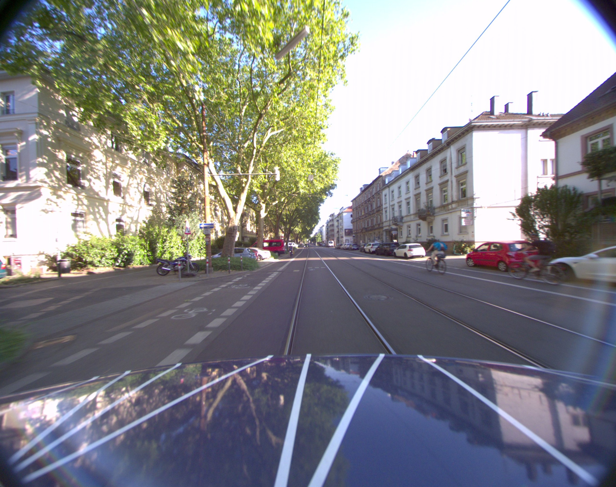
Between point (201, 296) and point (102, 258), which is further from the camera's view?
point (102, 258)

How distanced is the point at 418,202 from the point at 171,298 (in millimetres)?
32084

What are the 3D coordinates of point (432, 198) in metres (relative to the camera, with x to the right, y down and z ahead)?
(15.75, -6.04, 27.59)

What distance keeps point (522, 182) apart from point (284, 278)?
80.5 feet

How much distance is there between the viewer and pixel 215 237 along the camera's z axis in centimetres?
3867

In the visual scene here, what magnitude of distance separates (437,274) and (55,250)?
74.4ft

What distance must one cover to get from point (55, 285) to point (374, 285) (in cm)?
1447

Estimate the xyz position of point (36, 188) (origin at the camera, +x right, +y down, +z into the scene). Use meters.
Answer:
(-16.47, -3.47, 13.07)

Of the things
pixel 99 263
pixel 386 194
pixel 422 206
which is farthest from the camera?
pixel 386 194

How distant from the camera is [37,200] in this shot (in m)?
13.1

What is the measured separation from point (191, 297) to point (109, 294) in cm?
368

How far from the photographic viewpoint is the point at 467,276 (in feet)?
33.8

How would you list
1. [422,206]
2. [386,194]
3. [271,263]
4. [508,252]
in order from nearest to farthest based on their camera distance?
1. [508,252]
2. [271,263]
3. [422,206]
4. [386,194]

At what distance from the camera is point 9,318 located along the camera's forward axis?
574cm

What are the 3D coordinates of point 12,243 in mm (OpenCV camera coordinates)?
(-18306, -174, 13321)

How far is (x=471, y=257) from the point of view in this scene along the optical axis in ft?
42.9

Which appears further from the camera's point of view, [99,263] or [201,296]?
[99,263]

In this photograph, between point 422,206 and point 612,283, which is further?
point 422,206

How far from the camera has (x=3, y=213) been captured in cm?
1350

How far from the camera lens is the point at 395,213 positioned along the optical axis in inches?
1511

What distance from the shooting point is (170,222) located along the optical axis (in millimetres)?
21318

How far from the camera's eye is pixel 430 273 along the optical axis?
37.0 feet

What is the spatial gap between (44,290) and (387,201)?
4291 centimetres
